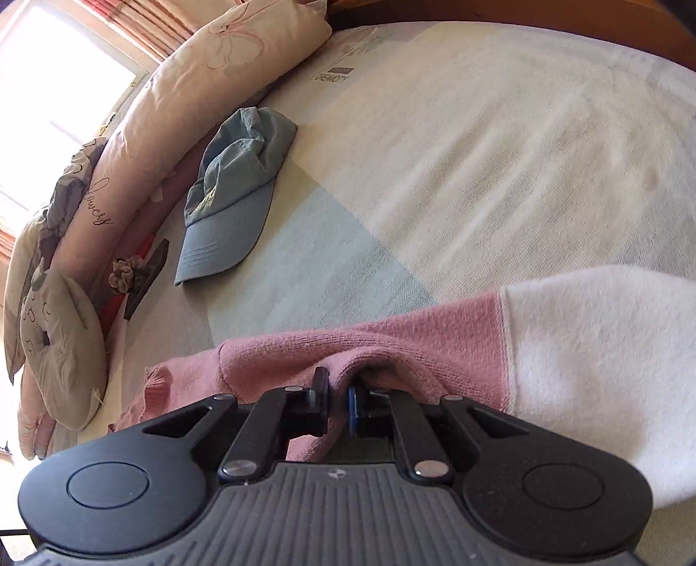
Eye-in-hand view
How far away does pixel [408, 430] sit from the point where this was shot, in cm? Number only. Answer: 7.3
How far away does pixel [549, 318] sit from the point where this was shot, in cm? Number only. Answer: 12.1
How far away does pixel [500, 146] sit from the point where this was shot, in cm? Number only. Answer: 17.9
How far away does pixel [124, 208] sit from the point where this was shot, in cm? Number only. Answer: 52.1
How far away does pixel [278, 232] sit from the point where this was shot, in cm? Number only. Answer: 30.3
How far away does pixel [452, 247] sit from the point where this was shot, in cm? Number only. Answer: 17.7
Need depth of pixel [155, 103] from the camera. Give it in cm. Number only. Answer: 47.5
